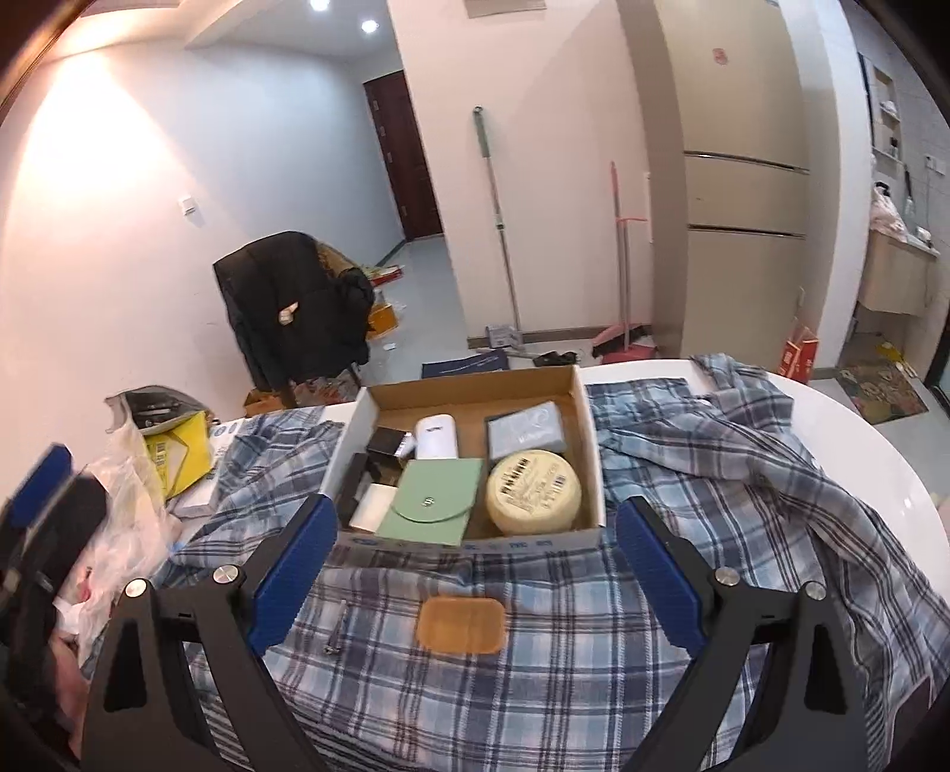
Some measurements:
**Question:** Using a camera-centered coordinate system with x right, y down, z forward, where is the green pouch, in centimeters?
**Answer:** [-3.4, 8.4, 28.1]

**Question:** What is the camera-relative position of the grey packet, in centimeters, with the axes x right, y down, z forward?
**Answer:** [4.7, 3.0, 32.0]

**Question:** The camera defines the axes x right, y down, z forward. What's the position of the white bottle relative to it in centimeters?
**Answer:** [-3.8, 4.2, 36.3]

